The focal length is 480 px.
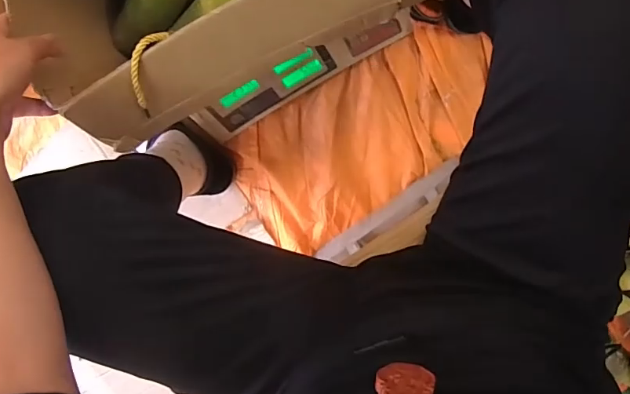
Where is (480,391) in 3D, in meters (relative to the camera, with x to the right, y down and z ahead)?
(0.105, 0.125, 0.278)

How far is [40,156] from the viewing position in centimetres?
72.7

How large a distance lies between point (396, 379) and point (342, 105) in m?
0.486

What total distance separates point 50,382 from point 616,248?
0.432m

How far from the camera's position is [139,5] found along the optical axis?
1.451 feet

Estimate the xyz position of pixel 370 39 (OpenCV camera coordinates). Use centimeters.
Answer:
(7.4, -21.8, 63.7)

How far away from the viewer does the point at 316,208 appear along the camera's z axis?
716 mm

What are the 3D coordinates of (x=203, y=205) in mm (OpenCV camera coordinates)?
(-173, 12, 730)

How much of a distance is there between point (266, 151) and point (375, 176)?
6.57 inches

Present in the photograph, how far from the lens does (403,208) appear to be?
0.678 meters

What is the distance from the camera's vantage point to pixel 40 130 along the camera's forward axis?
0.736 metres

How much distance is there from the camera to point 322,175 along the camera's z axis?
0.699 meters

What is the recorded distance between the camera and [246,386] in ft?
1.283

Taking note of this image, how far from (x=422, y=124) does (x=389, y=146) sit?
0.188 feet

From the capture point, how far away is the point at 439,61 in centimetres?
65.0

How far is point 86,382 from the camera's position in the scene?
838mm
